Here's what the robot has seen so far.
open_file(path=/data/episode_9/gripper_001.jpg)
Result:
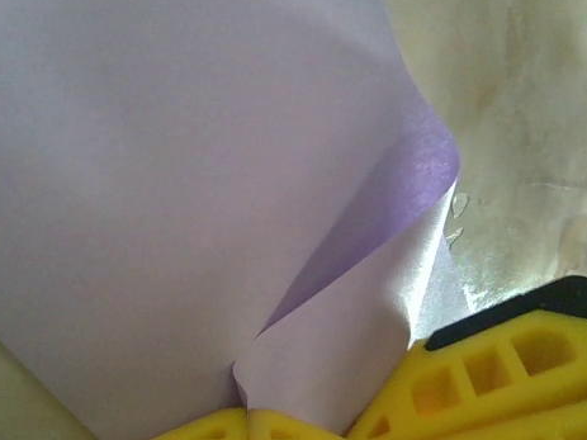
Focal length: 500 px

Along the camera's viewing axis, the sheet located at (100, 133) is 0.068 m out.
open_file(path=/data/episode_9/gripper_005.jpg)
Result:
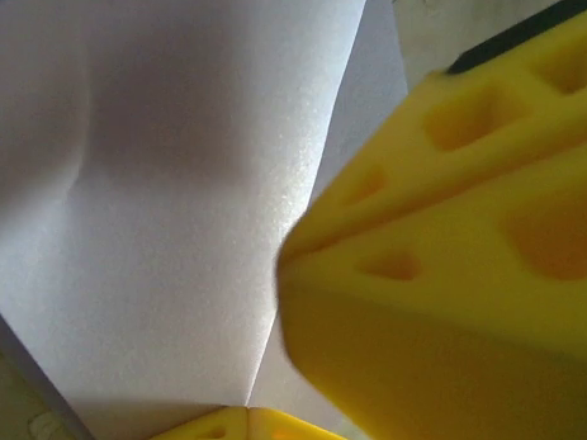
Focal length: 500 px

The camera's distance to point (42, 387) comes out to 0.064 m.
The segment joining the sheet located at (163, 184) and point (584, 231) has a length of 0.053 m.
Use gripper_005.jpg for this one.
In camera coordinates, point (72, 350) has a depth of 0.067 m.
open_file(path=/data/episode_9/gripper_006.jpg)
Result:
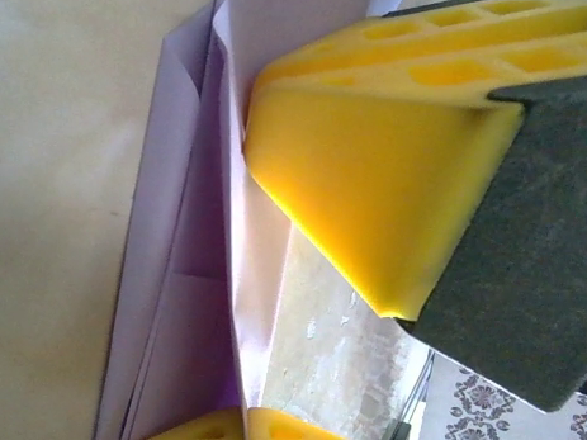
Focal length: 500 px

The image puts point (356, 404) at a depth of 0.245 m.
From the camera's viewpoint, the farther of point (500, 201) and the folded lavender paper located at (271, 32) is the folded lavender paper located at (271, 32).
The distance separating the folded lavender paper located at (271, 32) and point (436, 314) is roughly 0.055 m.
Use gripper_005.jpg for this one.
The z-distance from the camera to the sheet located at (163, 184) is 0.074 m.
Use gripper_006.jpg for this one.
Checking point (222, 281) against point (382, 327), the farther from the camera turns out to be point (382, 327).
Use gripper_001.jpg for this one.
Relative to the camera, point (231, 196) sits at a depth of 0.086 m.
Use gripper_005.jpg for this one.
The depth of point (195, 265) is 0.080 m.
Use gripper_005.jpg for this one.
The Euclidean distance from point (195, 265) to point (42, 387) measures 0.029 m.
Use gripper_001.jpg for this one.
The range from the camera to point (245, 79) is 0.086 m.
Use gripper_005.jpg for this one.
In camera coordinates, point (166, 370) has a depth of 0.079 m.
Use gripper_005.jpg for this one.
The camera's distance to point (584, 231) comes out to 0.045 m.
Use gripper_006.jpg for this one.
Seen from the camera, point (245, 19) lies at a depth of 0.084 m.
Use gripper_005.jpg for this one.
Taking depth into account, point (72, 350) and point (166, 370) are 0.017 m apart.
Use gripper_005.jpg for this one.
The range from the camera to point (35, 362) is 0.063 m.
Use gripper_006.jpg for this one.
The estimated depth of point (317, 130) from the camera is 0.074 m.
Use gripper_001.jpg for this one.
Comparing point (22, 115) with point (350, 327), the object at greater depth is point (350, 327).
